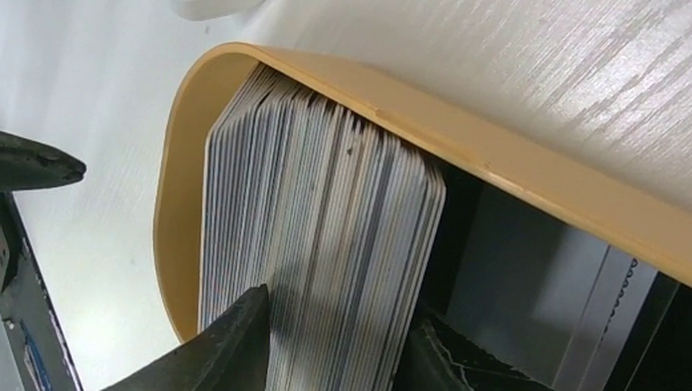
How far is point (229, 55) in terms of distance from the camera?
0.515 feet

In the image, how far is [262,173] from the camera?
14.5 cm

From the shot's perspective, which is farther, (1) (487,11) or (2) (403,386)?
(1) (487,11)

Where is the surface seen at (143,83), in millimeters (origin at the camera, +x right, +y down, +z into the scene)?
(-100, -55, 285)

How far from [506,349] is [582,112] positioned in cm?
6.3

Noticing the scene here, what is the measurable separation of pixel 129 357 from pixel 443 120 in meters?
0.27

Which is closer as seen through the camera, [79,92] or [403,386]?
[403,386]

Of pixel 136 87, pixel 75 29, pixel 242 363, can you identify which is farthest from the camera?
pixel 75 29

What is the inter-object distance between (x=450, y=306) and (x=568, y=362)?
3.6 cm

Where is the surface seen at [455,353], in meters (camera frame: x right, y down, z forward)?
(0.019, 0.027, 0.096)

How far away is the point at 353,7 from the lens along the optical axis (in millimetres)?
181

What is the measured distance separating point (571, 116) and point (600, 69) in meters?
0.01

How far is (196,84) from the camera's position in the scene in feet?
0.56

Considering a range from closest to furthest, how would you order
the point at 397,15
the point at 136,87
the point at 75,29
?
the point at 397,15 < the point at 136,87 < the point at 75,29

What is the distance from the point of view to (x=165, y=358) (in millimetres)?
94

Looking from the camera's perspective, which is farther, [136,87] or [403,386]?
[136,87]

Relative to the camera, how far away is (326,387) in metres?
0.13

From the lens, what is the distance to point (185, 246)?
0.20 m

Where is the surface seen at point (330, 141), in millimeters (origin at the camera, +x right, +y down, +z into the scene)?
(-4, -12, 131)

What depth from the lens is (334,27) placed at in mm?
187

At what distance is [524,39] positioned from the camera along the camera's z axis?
0.14 meters

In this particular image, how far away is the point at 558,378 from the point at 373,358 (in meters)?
0.05

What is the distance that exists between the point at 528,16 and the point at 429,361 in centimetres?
9.0
